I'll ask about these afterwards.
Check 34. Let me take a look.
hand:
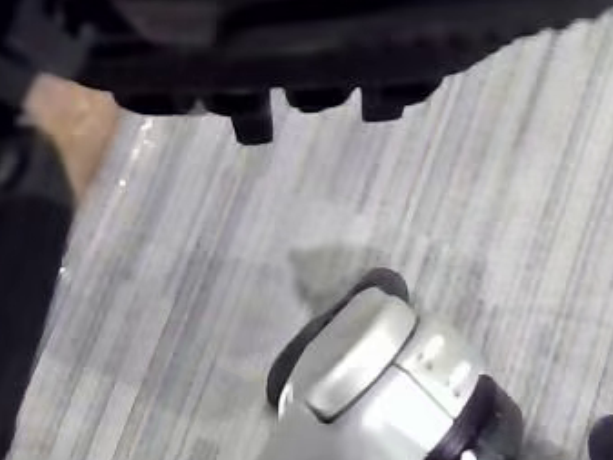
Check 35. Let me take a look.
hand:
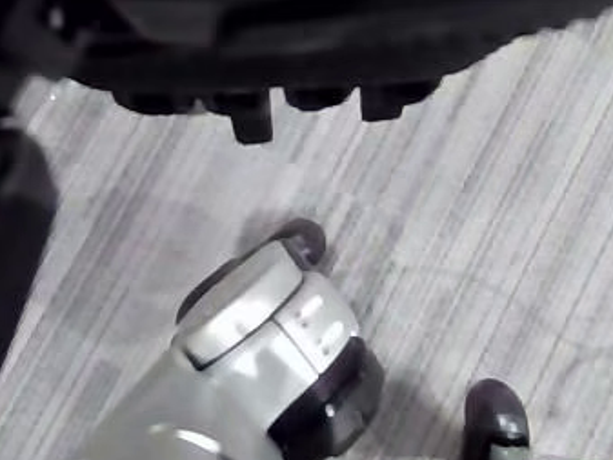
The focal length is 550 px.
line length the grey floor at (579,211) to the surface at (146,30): 687 millimeters
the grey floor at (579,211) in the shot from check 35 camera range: 662 millimeters
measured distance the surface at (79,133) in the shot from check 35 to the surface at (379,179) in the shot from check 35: 359 millimeters
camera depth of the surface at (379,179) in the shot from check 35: 651 millimeters
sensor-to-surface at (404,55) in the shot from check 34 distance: 62 millimeters
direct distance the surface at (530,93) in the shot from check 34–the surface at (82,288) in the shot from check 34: 574 millimeters
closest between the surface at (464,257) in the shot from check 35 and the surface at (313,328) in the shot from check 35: the surface at (313,328) in the shot from check 35
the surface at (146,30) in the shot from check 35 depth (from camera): 52 millimeters
